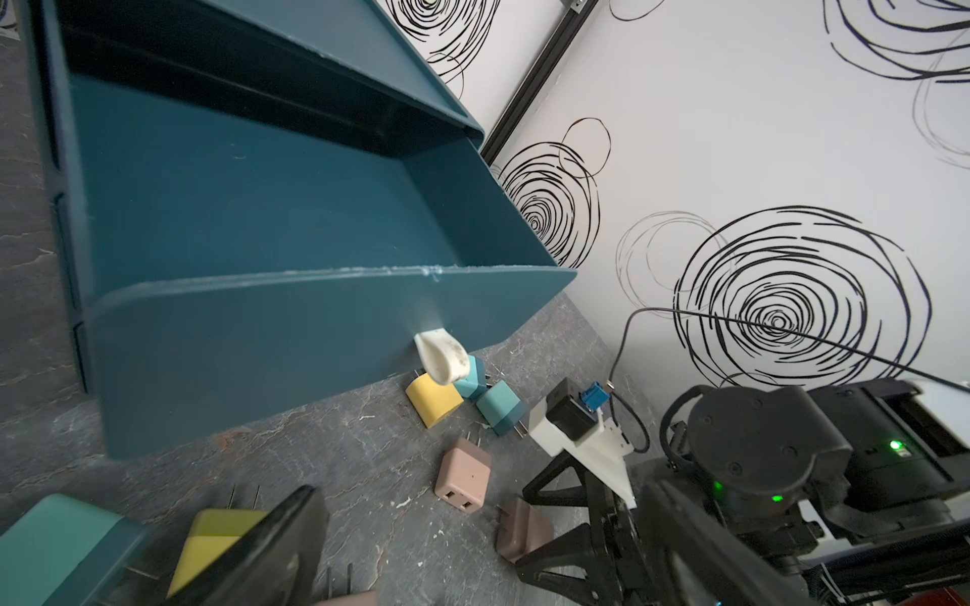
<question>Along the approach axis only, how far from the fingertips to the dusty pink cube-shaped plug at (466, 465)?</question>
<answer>5.8in</answer>
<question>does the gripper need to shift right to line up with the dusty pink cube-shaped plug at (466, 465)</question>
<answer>No</answer>
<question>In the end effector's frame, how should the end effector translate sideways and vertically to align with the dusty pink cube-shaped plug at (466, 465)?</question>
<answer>0.5in to the left, 6.5in down</answer>
